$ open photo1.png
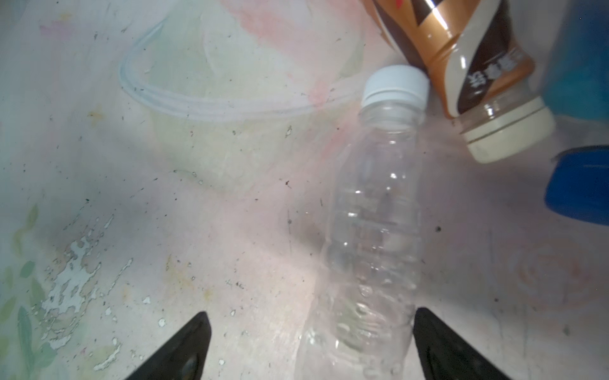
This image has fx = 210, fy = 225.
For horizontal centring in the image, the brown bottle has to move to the left.
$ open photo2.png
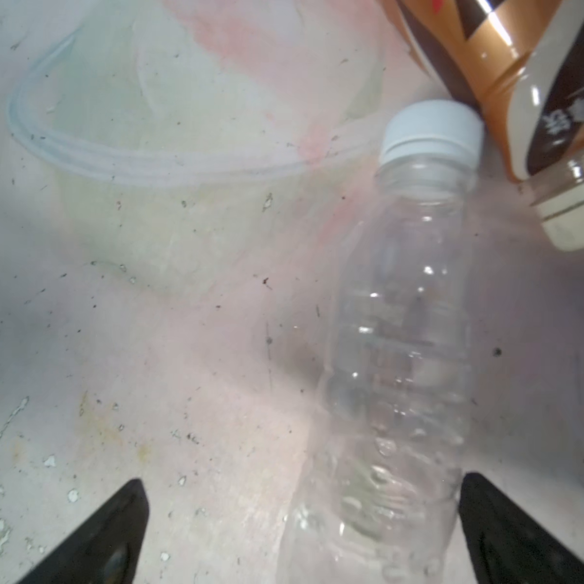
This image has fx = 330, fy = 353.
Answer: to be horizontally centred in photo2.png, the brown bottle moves left.
